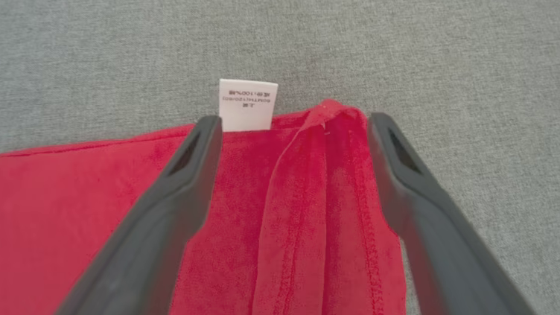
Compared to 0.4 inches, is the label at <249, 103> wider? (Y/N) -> Y
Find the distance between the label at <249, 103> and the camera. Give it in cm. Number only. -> 17.2
